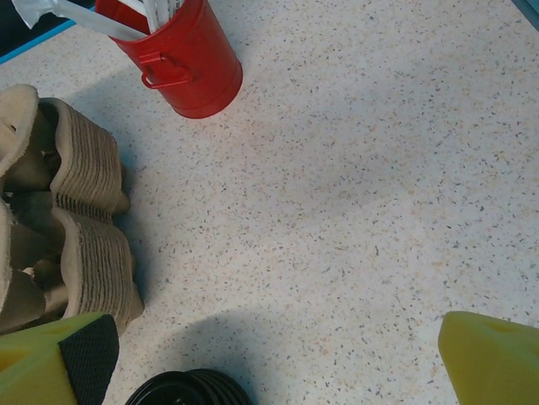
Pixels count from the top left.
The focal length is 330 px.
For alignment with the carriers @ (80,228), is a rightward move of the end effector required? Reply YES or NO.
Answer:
NO
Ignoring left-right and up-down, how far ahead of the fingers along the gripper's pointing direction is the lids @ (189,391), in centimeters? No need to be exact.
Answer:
roughly 7 centimeters
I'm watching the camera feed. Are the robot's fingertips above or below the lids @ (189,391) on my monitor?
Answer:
above
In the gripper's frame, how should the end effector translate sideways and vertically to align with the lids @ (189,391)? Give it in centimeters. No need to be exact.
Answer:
left: 5 centimeters, down: 13 centimeters
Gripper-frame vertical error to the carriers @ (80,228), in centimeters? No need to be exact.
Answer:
down: 5 centimeters
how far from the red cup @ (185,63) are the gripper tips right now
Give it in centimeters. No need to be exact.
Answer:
roughly 26 centimeters
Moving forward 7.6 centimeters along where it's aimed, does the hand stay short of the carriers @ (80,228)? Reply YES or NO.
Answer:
YES
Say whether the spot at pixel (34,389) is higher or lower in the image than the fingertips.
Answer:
lower
